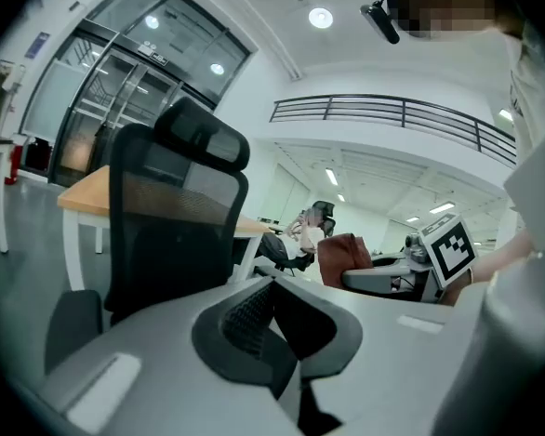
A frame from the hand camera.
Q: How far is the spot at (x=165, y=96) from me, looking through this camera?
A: 165.4 cm
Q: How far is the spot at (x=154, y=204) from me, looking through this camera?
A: 32.6 cm
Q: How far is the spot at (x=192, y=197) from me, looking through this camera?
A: 42.9 cm
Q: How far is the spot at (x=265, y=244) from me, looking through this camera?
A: 137.3 cm
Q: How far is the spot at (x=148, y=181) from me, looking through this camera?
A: 30.1 cm
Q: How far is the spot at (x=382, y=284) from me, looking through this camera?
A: 15.1 cm
